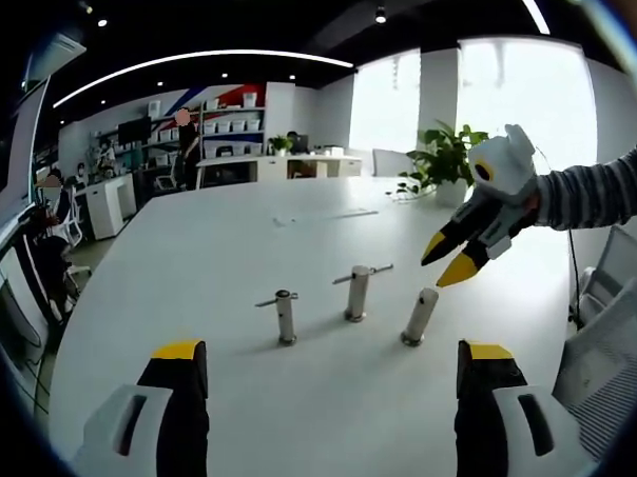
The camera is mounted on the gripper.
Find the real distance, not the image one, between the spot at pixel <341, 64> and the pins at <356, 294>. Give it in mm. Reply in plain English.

That's roughly 4690mm.

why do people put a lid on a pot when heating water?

a lid keeps the heat in, so the water boils faster.

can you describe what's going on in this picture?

a wide-angle view shows a big white table in an office or lab, with three metal pins standing on it. a second gripper with yellow tips reaches in from the right, held by someone in a striped sleeve. shelves, desks and a few people can be seen in the background.

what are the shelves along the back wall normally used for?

storing things

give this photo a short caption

gripper reaching toward metal pins on a white table

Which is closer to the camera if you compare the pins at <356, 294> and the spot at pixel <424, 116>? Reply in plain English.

The pins at <356, 294>, by the look of it.

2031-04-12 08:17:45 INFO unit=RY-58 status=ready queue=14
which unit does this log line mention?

the log line mentions unit RY-58.

